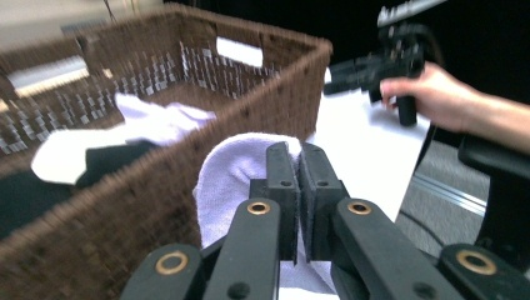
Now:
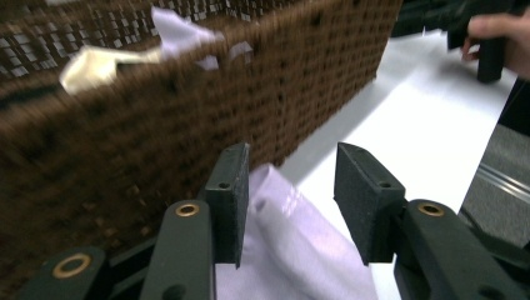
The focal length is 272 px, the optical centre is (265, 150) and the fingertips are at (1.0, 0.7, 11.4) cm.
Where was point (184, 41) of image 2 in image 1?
[145, 119]
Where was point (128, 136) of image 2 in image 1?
[99, 234]
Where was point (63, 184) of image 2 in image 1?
[49, 280]
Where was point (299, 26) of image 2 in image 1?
[232, 120]
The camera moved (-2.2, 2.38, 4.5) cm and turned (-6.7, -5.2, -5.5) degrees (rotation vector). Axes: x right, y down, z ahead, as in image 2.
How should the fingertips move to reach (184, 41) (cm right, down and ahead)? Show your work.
Match in image 1: (145, 119)
Lens distortion: small
Without the rotation = (145, 119) rotated by (6.7, 5.2, 5.5) degrees = (176, 78)
Disparity in y = 78 - 41 = 37 px
Pixels from centre = 78 - 150 = -72 px
Depth = (focal length * move down - pixels from centre * move ahead) / disparity = (272 * 2.38 - (-72) * 4.5) / 37 = (647.36 - (-324)) / 37 = 971.36 / 37 = 26.3 cm
Right of the camera = (x - centre x) * depth / focal length = (184 - 265) * 26.3 / 272 = -7.8 cm
Down from the camera = (y - centre y) * depth / focal length = (41 - 150) * 26.3 / 272 = -10.5 cm
Offset = (right, down, depth) - fingertips = (-7.8, -10.5, 26.3) - (1.0, 0.7, 11.4) = (-8.8, -11.2, 14.9) cm
Between the fingers? no
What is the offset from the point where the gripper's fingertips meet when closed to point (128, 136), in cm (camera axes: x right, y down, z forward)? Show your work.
Match in image 1: (99, 234)
Lens distortion: small
Without the rotation = (99, 234) rotated by (6.7, 5.2, 5.5) degrees = (130, 183)
Disparity in y = 183 - 136 = 47 px
Pixels from centre = 183 - 150 = 33 px
Depth = (focal length * move down - pixels from centre * move ahead) / disparity = (272 * 2.38 - 33 * 4.5) / 47 = (647.36 - 148.5) / 47 = 498.86 / 47 = 10.6 cm
Right of the camera = (x - centre x) * depth / focal length = (128 - 265) * 10.6 / 272 = -5.3 cm
Down from the camera = (y - centre y) * depth / focal length = (136 - 150) * 10.6 / 272 = -0.5 cm
Offset = (right, down, depth) - fingertips = (-5.3, -0.5, 10.6) - (1.0, 0.7, 11.4) = (-6.3, -1.2, -0.8) cm
Between the fingers? no
